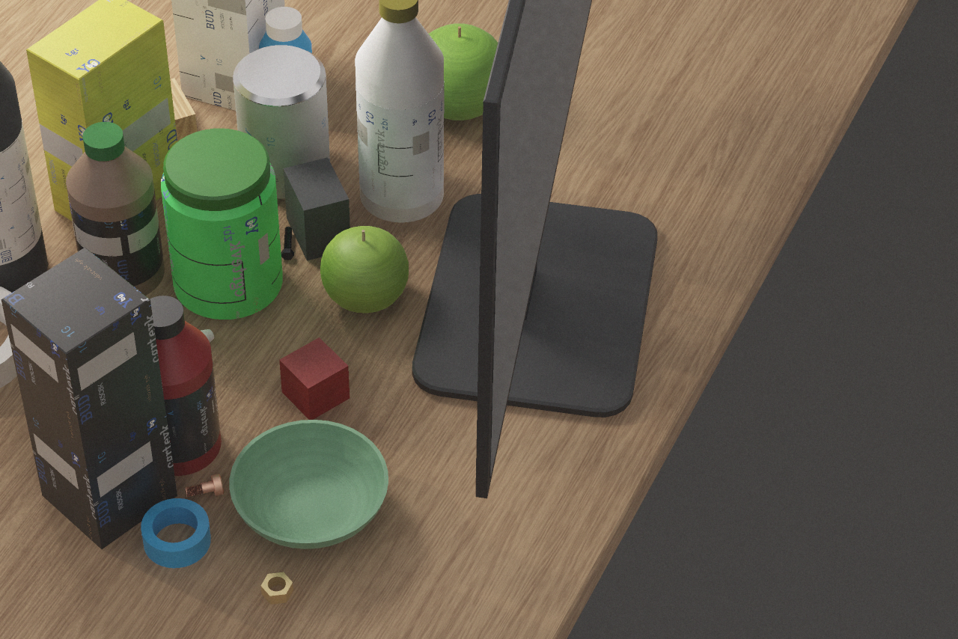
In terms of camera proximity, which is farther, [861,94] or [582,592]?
[861,94]

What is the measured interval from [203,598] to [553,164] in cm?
41.4

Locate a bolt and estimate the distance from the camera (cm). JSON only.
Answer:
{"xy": [287, 245], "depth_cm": 176.0}

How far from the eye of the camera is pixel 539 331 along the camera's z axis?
169.5 centimetres

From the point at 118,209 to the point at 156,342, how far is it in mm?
169

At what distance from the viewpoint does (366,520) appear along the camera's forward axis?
153.8cm

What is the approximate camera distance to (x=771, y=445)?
9.297 feet

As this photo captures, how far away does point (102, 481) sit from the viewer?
4.963ft

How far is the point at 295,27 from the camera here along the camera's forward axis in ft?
5.93

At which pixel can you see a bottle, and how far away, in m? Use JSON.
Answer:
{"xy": [400, 116], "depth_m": 1.707}

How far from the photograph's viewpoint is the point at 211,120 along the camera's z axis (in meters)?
1.87

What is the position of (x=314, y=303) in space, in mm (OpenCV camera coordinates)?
(-130, -13, 1727)

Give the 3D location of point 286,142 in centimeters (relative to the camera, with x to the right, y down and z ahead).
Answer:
(-15.5, -14.2, 175.6)

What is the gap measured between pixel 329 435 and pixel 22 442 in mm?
230

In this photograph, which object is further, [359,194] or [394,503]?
[359,194]

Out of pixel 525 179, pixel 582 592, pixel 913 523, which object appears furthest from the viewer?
pixel 913 523

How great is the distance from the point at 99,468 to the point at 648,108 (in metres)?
0.63

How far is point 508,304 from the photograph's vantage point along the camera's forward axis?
1426 millimetres

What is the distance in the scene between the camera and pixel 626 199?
5.949 ft
